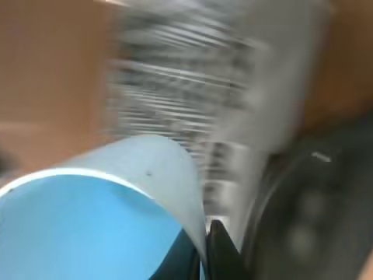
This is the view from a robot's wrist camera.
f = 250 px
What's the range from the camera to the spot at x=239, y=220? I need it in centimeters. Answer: It's about 27.3 centimeters away.
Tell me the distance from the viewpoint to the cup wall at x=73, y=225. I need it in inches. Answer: The camera is 4.7 inches from the cup wall at x=73, y=225.
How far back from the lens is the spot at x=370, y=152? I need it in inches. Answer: About 7.5 inches from the camera.
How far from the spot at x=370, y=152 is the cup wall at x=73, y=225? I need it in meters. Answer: Looks like 0.212 meters.
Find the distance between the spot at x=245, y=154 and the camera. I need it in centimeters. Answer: Estimated at 25.1 centimeters.
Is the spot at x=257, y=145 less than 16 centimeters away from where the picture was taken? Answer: no
